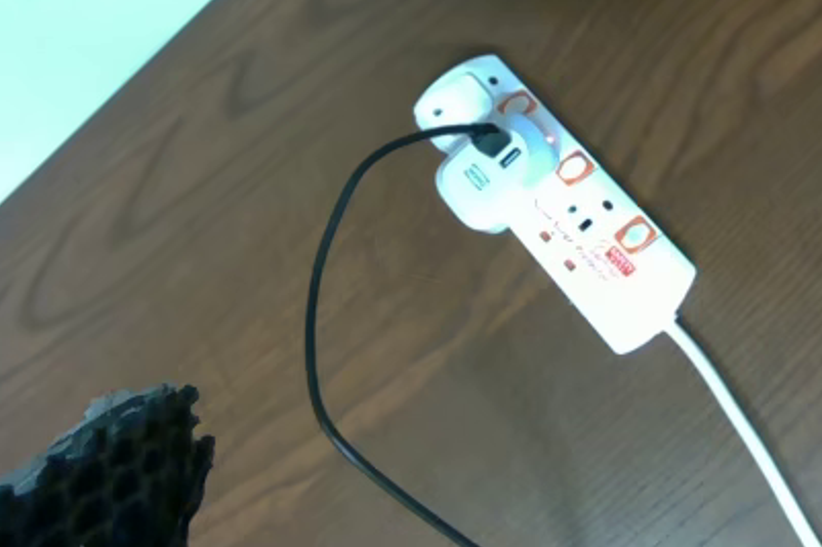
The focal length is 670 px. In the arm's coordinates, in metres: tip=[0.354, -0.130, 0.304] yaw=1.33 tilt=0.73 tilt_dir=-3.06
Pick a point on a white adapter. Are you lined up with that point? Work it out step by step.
White adapter: at (527, 183)
Spot straight below the gripper: (650, 372)
Error right in the image ≈ -0.059 m
Error up in the image ≈ 0.104 m
Image right, in the arm's axes = (cos(yaw), sin(yaw)) = (cos(1.33), sin(1.33)) = (0.238, 0.971)
Image up, in the arm's axes = (-sin(yaw), cos(yaw)) = (-0.971, 0.238)
Move = error right × image right + error up × image up = -0.059 × (0.238, 0.971) + 0.104 × (-0.971, 0.238) = (-0.115, -0.033) m
New position = tip + move = (0.354, -0.130) + (-0.115, -0.033) = (0.239, -0.163) m
Length of the move = √((-0.115)² + (-0.033)²) = 0.120 m
Lined up (within 0.02 m)? 0.120 ≥ 0.02, so no
